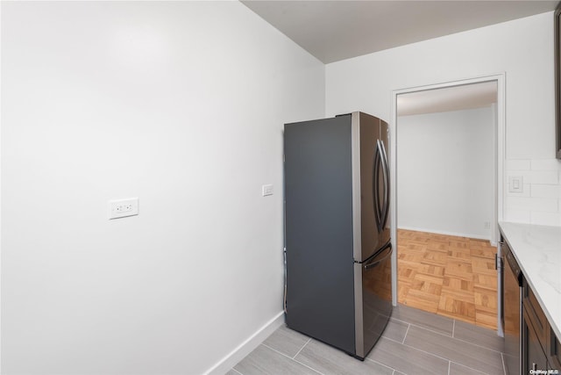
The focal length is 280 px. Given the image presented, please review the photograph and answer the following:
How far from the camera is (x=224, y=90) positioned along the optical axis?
1.80 meters

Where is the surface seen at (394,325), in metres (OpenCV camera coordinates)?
(0.97, 1.17, 2.37)

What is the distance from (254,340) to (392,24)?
264 centimetres

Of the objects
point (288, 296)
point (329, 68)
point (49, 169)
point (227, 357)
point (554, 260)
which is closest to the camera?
point (49, 169)

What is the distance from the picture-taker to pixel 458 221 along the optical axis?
211 inches

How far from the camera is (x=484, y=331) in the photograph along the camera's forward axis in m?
2.24

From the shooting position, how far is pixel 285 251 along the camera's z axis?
2.36 meters

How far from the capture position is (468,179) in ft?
17.1

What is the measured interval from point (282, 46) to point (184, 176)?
1478 millimetres

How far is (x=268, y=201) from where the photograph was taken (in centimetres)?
222

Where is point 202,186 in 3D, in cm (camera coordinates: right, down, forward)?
(-47, -1, 166)

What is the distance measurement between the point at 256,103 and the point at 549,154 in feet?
7.11

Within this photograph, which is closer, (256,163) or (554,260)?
(554,260)

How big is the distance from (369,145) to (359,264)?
842mm

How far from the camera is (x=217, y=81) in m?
1.75

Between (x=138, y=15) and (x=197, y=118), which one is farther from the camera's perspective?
(x=197, y=118)

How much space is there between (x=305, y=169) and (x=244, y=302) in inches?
42.1

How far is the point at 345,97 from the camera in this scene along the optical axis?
2891mm

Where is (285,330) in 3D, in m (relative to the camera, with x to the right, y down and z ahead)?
(0.04, 1.19, 2.32)

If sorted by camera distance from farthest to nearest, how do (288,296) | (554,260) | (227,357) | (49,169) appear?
(288,296) > (227,357) > (554,260) > (49,169)

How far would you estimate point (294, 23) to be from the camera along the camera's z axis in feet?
7.12

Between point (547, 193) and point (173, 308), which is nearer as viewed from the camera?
point (173, 308)

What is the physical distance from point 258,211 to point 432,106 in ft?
14.1
